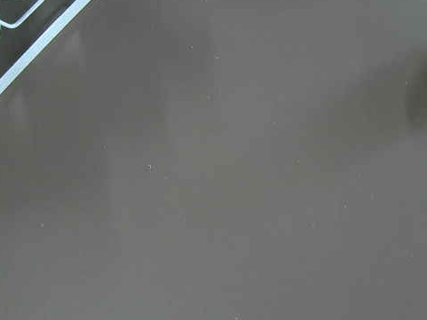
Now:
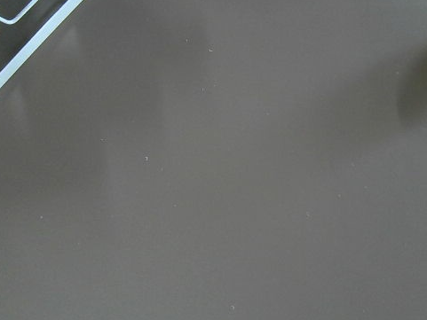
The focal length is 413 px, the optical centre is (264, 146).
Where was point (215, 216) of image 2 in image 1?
[219, 226]
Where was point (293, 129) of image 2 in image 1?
[299, 138]
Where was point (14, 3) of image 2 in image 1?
[17, 8]
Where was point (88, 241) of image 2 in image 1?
[89, 250]
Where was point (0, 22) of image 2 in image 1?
[2, 26]
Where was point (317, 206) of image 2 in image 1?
[323, 217]
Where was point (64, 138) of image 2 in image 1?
[66, 145]
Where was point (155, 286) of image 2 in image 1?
[158, 297]
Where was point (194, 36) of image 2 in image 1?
[200, 42]
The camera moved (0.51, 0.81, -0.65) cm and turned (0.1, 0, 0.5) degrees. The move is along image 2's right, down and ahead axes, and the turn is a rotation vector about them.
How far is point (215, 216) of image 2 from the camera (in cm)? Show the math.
Match in image 1: (219, 226)
Lens distortion: small
Corrected for the turn = (219, 226) rotated by (-0.1, 0, -0.5) degrees = (220, 227)
Parallax in y = 227 - 216 = 11 px
Pixels from centre = 227 - 146 = 81 px
Depth = (focal length * move down - pixels from centre * move ahead) / parallax = (413 * 0.81 - 81 * (-0.65)) / 11 = (334.53 - (-52.65)) / 11 = 387.18 / 11 = 35.2 cm
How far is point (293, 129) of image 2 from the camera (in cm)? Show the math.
Match in image 1: (299, 138)
Lens distortion: small
Corrected for the turn = (299, 138) rotated by (-0.1, 0, -0.5) degrees = (299, 138)
Parallax in y = 138 - 129 = 9 px, too small to triangulate
Depth ~ 36.7 cm
